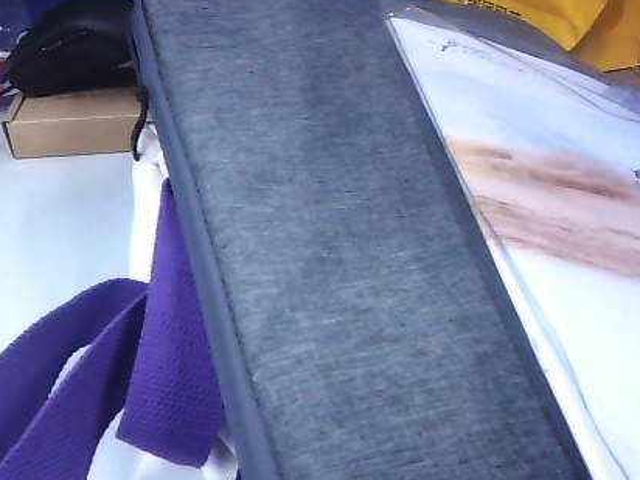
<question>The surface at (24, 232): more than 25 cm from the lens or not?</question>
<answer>yes</answer>
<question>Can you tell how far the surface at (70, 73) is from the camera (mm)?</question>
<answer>Estimated at 482 mm.</answer>
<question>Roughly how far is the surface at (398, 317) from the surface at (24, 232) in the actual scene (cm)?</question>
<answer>Around 28.0 cm, point to point.</answer>
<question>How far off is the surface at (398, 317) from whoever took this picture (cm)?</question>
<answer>Close to 19.9 cm.</answer>
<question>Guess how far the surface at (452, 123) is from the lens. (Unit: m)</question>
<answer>Estimated at 0.273 m.</answer>
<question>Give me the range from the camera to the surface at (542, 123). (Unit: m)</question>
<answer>I'd estimate 0.292 m.</answer>
